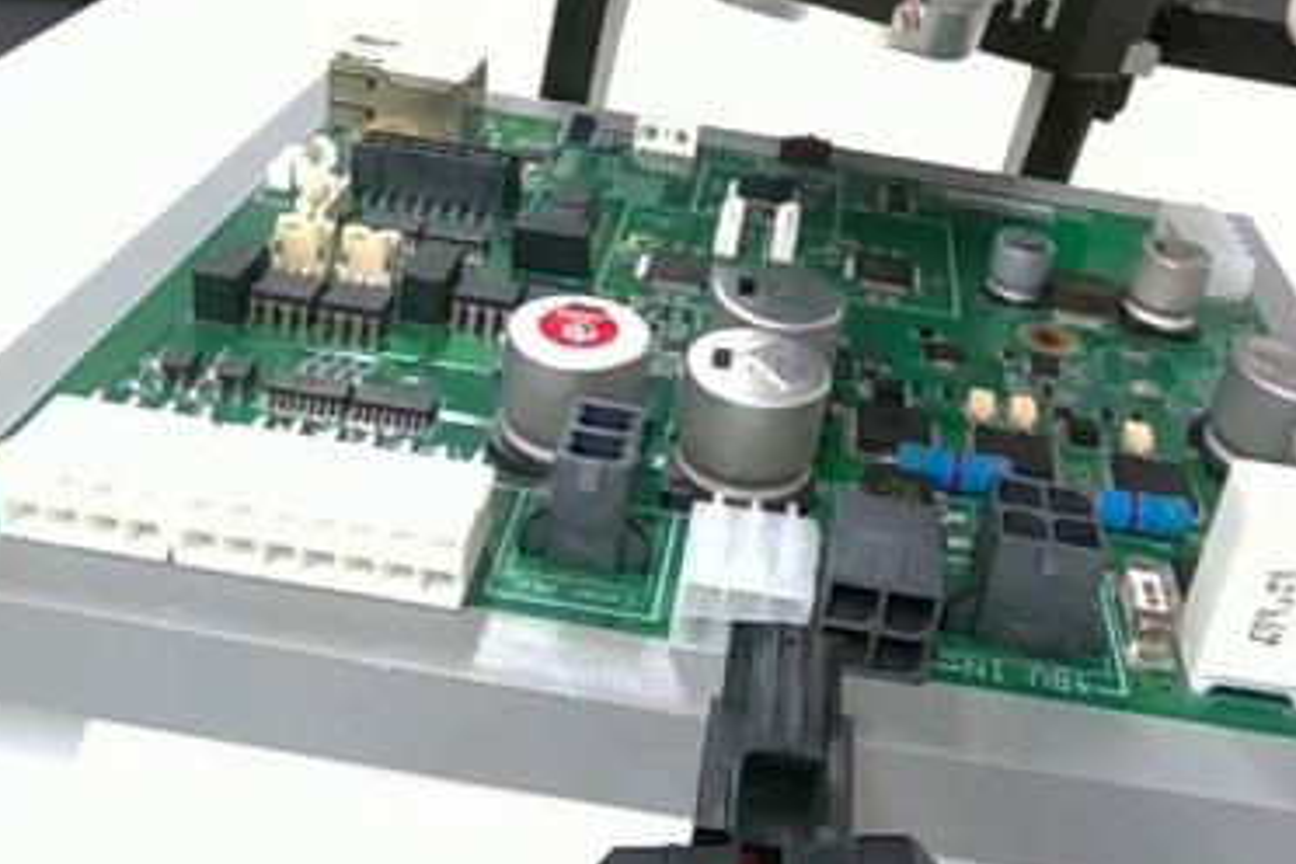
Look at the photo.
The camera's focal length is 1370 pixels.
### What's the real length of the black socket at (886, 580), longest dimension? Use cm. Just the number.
1.9

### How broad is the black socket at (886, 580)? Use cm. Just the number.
1.2

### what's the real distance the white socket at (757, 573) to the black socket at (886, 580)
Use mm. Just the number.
14

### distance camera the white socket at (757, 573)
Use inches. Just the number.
5.6

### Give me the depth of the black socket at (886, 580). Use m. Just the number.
0.138

